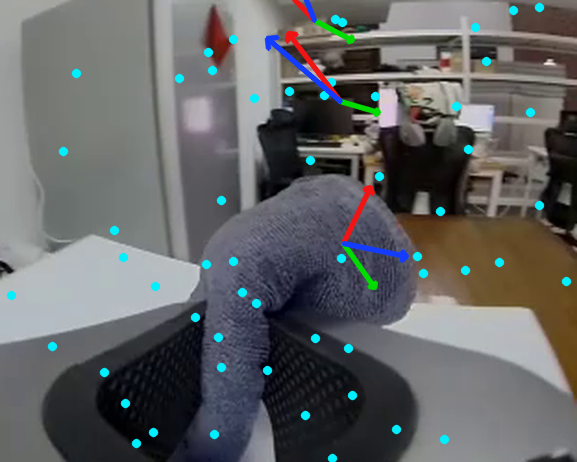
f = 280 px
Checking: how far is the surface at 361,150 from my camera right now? 2.413 m
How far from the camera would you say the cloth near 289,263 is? 0.101 m
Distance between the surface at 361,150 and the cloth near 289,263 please 2.504 m
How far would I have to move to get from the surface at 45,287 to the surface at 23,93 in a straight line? 0.860 m
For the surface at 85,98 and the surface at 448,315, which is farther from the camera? The surface at 85,98
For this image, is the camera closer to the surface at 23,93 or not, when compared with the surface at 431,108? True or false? True
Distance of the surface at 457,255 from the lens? 0.839 m
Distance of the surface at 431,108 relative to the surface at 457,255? 0.801 m
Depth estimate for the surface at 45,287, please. 0.216 m
